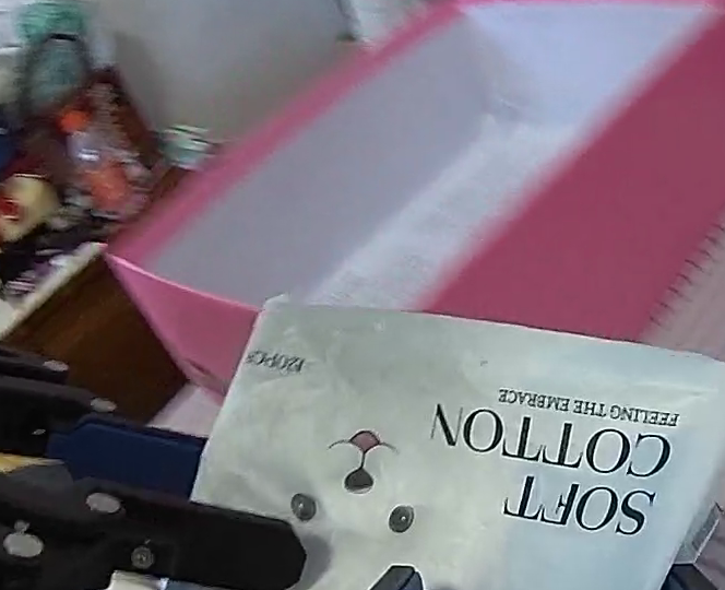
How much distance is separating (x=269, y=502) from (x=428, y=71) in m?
0.39

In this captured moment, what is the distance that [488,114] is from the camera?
56.2 centimetres

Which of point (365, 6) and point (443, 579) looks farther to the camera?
point (365, 6)

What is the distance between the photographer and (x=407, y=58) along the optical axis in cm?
50.3

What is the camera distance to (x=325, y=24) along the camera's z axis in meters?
1.68

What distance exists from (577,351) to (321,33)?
163.5cm

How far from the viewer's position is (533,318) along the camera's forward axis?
0.30 m

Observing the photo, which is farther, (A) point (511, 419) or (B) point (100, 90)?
(B) point (100, 90)

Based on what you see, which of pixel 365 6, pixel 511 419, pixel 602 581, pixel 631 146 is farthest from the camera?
pixel 365 6

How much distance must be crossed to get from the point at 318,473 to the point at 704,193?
0.28 meters

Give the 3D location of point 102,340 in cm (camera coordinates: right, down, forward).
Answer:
(-39.5, 5.8, 118.7)

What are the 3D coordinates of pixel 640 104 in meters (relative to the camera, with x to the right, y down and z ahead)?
(0.112, -0.082, 0.321)

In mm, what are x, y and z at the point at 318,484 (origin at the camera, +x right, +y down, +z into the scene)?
(-11, 42, 181)

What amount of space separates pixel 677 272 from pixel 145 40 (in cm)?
134.6

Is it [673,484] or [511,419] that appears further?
[511,419]

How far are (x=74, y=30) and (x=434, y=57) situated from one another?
39.36 inches

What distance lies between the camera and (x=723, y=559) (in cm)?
25.7

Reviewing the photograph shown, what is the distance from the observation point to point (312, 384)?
0.20 meters

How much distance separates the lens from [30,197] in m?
1.22

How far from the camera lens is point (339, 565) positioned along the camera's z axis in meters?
0.17

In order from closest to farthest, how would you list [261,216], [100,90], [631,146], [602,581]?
[602,581], [631,146], [261,216], [100,90]

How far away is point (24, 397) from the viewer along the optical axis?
0.662 ft
